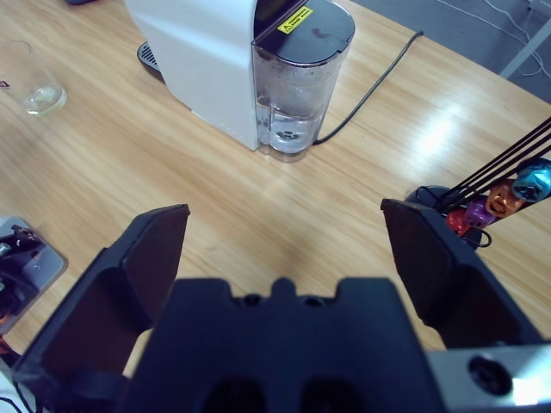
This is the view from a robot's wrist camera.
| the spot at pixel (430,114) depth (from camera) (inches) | 17.0 |
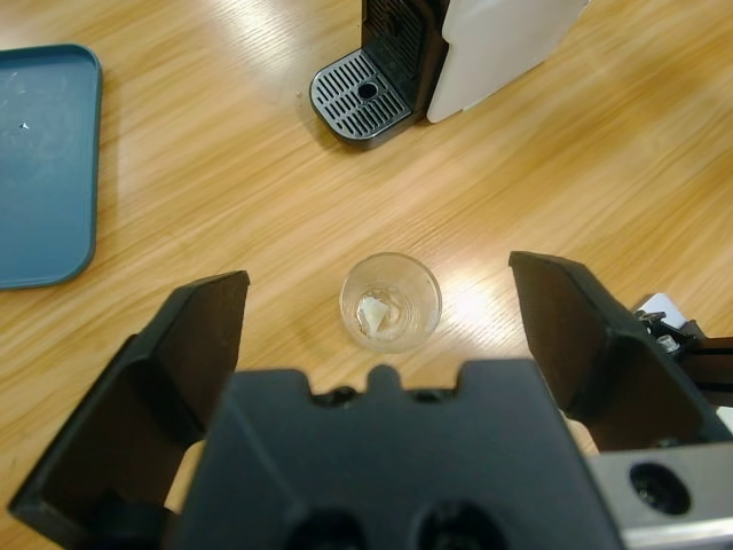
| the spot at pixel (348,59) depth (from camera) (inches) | 12.9 |
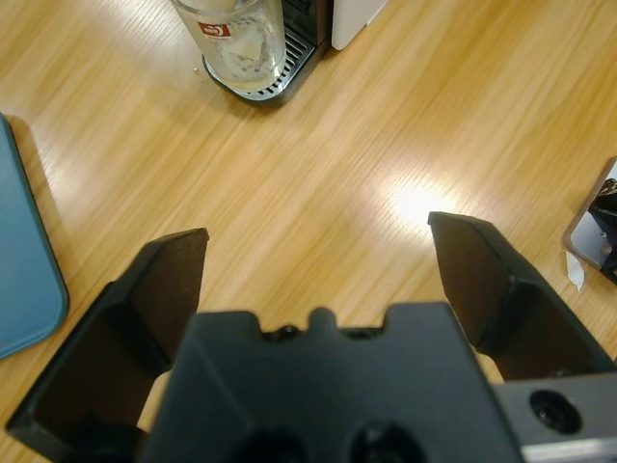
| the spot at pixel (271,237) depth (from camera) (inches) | 10.5 |
